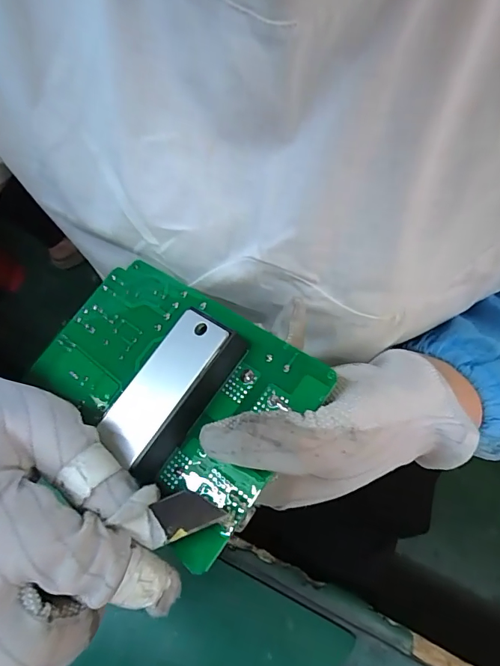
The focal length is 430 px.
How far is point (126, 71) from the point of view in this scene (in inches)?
7.81

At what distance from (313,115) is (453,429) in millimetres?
150

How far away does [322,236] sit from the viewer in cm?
20.3

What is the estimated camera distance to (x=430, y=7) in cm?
15.3

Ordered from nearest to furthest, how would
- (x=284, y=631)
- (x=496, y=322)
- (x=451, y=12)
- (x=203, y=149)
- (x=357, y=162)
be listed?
(x=451, y=12), (x=357, y=162), (x=203, y=149), (x=496, y=322), (x=284, y=631)

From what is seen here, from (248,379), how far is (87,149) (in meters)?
0.145

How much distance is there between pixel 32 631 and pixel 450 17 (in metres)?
0.245

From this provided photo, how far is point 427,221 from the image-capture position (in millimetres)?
193

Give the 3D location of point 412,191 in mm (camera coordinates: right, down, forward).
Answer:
(69, -60, 185)

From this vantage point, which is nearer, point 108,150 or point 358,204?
point 358,204

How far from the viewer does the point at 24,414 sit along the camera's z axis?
0.518ft

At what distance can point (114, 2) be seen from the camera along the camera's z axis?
185 mm

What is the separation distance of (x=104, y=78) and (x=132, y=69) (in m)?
0.015

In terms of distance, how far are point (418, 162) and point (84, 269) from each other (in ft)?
4.349

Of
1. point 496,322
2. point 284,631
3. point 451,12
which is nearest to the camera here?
point 451,12

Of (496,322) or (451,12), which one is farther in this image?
(496,322)

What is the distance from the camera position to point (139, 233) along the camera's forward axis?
0.767 feet

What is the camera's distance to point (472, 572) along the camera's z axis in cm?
93.0

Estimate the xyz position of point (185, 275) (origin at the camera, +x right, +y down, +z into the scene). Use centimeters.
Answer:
(-3.6, -3.2, 24.3)

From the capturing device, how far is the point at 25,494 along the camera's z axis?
13.9cm

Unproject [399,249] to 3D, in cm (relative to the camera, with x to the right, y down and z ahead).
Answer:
(6.9, -3.8, 20.0)

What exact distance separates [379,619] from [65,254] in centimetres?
117.8

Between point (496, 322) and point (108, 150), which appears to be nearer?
point (108, 150)
